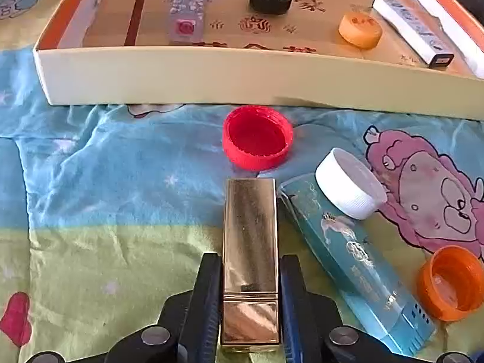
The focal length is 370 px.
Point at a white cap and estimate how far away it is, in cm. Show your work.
Position in the image: (349, 179)
Opposite edges: (323, 159), (375, 211)
Span in the image = √((375 - 323)² + (211 - 159)²) = 74 px
True span ≈ 2.9 cm
Distance = focal length · true span / span in the image = 370 · 2.9 / 74 = 14.5 cm
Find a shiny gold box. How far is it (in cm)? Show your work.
Position in the image: (251, 256)
Opposite edges: (222, 264), (278, 263)
Span in the image = √((278 - 222)² + (264 - 263)²) = 56 px
True span ≈ 1.8 cm
Distance = focal length · true span / span in the image = 370 · 1.8 / 56 = 11.9 cm
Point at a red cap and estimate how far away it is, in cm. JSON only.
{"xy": [258, 137], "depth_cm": 16.6}
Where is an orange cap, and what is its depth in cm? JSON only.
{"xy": [360, 30], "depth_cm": 22.7}
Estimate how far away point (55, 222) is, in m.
0.128
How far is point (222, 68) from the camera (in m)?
0.161
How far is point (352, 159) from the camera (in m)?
0.152
